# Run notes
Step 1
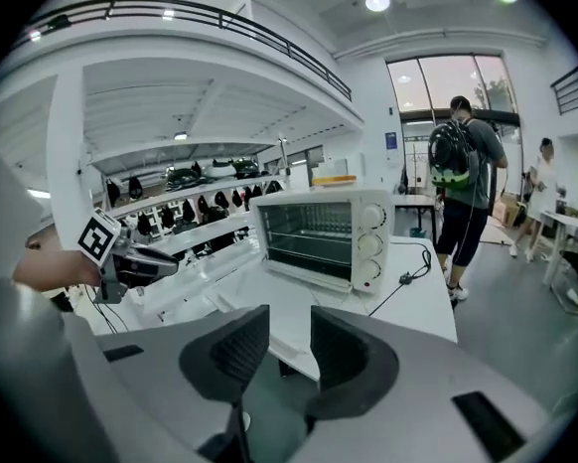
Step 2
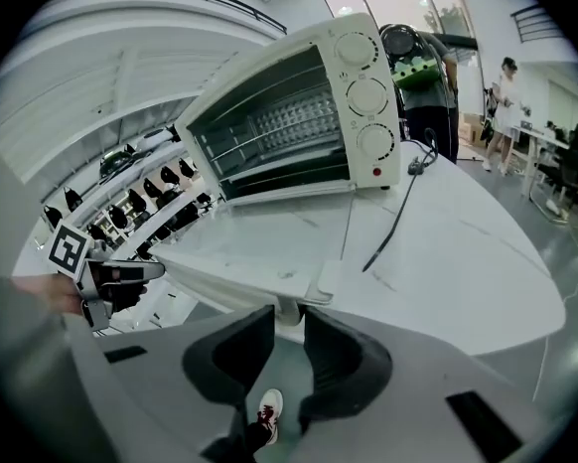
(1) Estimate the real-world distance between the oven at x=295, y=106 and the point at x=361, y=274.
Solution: roughly 0.46 m
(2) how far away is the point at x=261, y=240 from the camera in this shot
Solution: Approximately 0.23 m.
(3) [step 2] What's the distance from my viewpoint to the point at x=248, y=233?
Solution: That's 0.27 m.
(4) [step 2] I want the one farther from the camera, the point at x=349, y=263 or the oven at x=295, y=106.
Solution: The farther one is the oven at x=295, y=106.
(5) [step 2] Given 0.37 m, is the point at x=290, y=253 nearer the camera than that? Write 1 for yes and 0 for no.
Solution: 1
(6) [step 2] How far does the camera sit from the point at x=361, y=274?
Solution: Somewhere near 0.14 m.
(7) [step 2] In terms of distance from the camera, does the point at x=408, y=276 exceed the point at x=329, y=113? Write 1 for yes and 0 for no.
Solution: 0
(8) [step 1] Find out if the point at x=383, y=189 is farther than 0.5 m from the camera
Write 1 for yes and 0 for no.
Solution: 0
